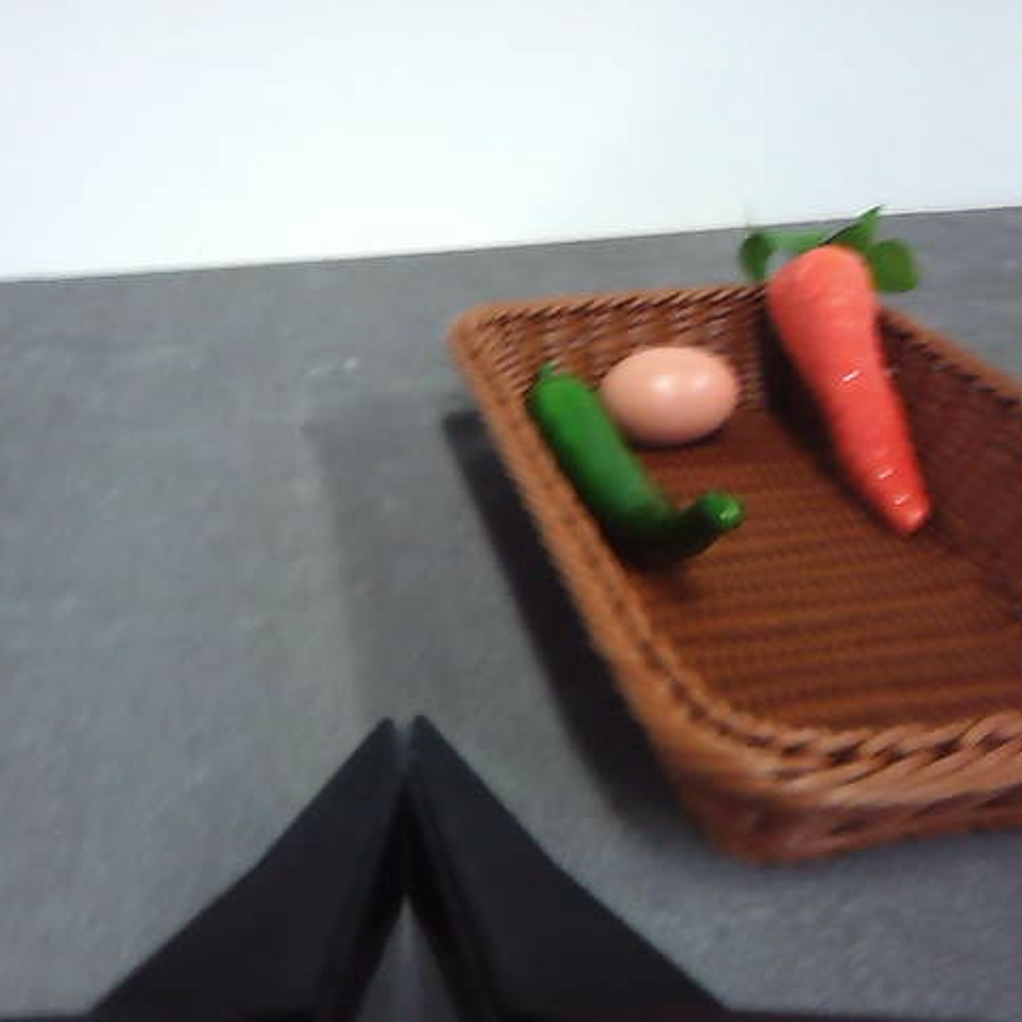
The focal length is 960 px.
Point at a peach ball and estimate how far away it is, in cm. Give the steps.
Location: (667, 392)
Edge pixels: (601, 397), (739, 397)
Apparent size = 739 − 601 = 138 px
Real size ≈ 5.8 cm
Depth = focal length × real size ÷ apparent size = 960 × 5.8 ÷ 138 = 40.3 cm
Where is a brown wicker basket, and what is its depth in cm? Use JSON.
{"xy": [816, 641], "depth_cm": 31.6}
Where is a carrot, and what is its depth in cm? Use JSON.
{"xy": [848, 373], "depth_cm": 39.3}
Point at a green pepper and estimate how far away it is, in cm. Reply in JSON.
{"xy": [614, 467], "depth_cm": 36.6}
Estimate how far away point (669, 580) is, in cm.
34.7
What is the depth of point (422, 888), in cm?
10.5
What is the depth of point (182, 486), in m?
0.44
